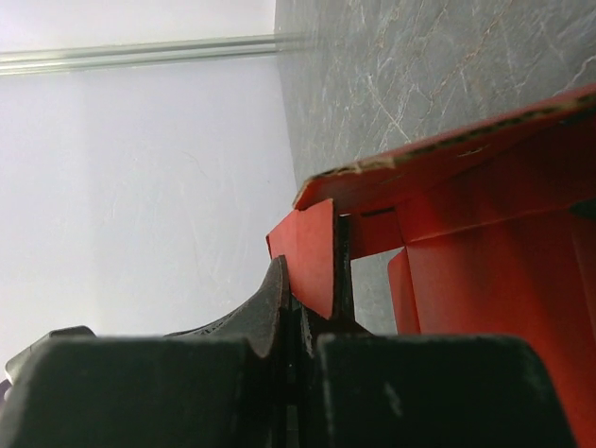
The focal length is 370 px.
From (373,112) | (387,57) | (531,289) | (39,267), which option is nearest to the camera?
(531,289)

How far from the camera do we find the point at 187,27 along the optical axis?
70.4 cm

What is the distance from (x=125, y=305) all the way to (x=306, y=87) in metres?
0.52

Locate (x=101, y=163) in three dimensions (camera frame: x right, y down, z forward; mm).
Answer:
(-386, -118, 721)

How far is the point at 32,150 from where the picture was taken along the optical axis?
711mm

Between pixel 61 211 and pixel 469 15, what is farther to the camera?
pixel 61 211

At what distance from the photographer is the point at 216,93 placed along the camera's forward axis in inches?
29.94

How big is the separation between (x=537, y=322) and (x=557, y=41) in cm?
8.2

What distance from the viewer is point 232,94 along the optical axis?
76.3 centimetres

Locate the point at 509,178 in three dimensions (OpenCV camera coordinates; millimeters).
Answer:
(67, -14, 116)

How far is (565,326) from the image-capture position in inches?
4.11

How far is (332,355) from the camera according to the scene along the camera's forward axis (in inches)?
1.33

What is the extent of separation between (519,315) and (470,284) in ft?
0.08

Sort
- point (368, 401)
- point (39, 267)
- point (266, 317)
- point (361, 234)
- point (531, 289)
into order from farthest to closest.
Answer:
1. point (39, 267)
2. point (361, 234)
3. point (531, 289)
4. point (266, 317)
5. point (368, 401)

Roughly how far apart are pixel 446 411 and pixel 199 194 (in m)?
0.74

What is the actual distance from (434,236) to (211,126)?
66.7 centimetres

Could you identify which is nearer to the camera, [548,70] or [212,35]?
[548,70]

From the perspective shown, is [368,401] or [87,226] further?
[87,226]

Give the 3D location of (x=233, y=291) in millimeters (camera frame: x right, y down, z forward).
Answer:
(-124, 131, 715)

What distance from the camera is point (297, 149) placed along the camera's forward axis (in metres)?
0.60

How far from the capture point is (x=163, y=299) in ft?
2.30

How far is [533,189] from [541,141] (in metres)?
0.01

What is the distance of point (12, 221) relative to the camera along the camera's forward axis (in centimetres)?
69.1
